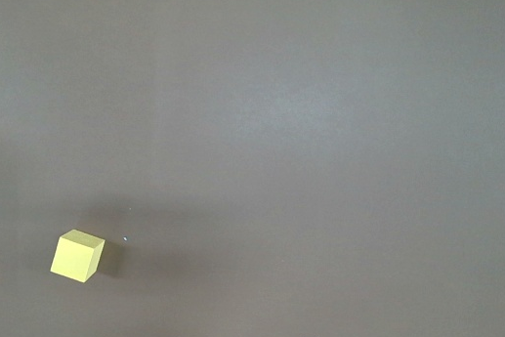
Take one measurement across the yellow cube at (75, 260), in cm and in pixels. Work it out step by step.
True size ≈ 8.1 cm
Endpoints: (70, 278), (84, 232)
Size in the image = √((84 - 70)² + (278 - 232)²) = 48 px
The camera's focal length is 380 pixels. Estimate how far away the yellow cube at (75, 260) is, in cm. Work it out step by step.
Depth = focal length × true size / size in the image = 380 × 8.1 / 48 = 64.1 cm
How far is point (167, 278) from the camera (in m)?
0.679
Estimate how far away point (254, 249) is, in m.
0.665
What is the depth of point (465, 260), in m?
0.656
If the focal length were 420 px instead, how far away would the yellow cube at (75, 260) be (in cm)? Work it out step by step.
Depth = focal length × true size / size in the image = 420 × 8.1 / 48 = 70.9 cm
